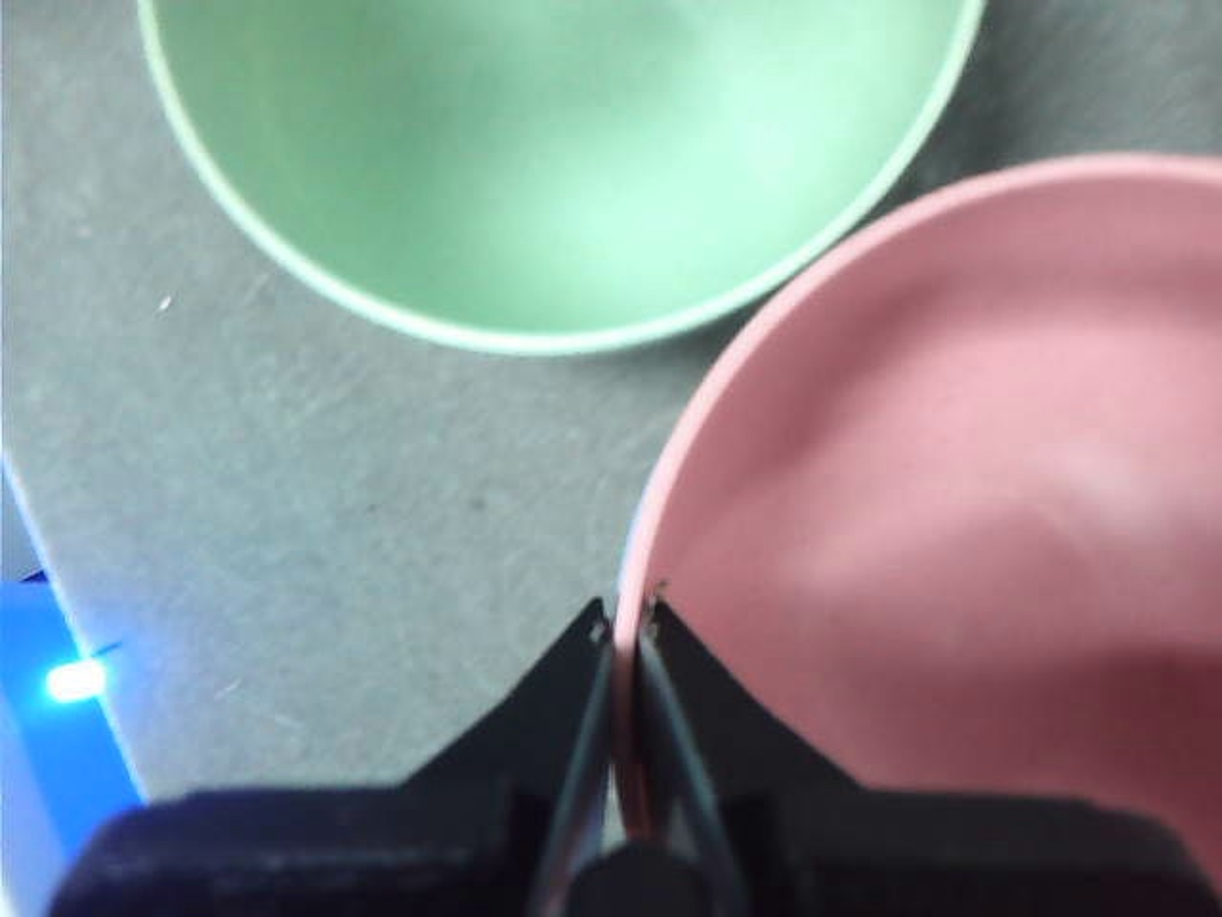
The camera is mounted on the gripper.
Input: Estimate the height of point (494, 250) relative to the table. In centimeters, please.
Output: 1.7 centimetres
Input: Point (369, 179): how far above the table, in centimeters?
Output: 2.2 centimetres
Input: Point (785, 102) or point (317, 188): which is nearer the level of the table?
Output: Point (785, 102)
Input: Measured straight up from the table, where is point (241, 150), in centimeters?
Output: 4.7 centimetres
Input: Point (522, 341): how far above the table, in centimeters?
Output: 6.4 centimetres
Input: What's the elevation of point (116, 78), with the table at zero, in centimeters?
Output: 0.0 centimetres
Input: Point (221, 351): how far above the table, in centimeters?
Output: 0.0 centimetres
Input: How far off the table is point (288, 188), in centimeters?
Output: 4.2 centimetres
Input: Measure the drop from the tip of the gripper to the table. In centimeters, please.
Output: 7.9 centimetres
